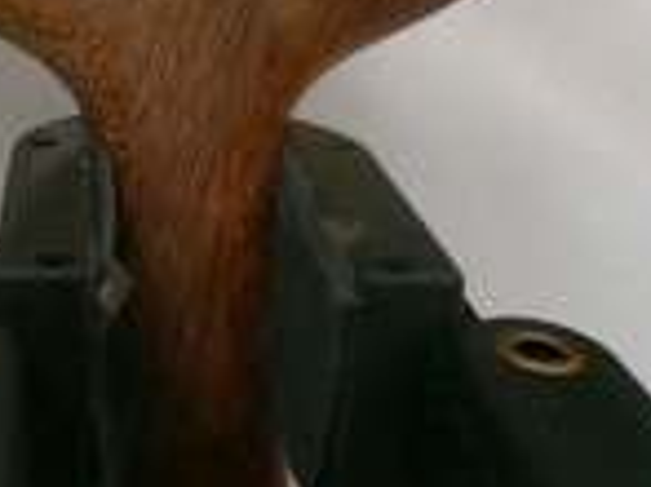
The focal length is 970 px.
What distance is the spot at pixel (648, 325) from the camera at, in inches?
It's roughly 9.8 in from the lens.
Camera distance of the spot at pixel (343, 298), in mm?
Its depth is about 75 mm.
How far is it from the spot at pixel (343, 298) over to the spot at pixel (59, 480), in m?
About 0.026 m, straight-line.
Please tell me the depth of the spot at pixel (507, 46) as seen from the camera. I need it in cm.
The depth is 29.7 cm.
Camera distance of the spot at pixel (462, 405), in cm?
Around 7.2 cm.
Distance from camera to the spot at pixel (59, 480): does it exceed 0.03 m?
Yes
